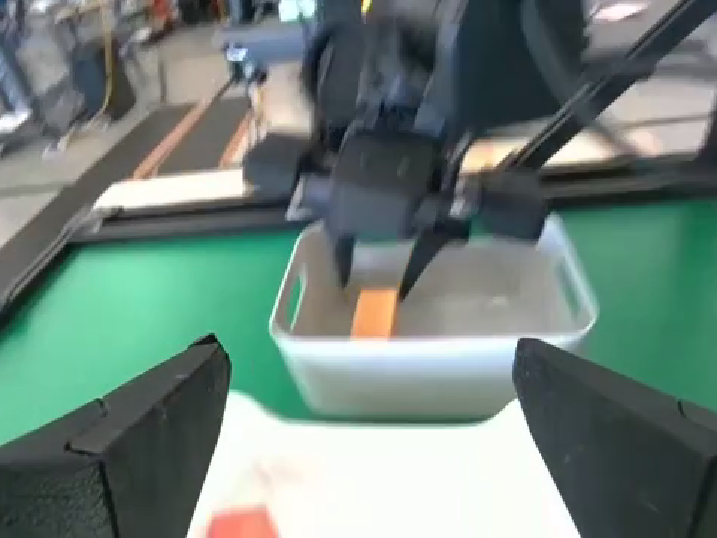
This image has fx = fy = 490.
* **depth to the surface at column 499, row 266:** 413 millimetres
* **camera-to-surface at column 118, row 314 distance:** 500 millimetres
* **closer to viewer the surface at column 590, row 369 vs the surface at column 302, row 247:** the surface at column 590, row 369
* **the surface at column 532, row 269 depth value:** 397 millimetres
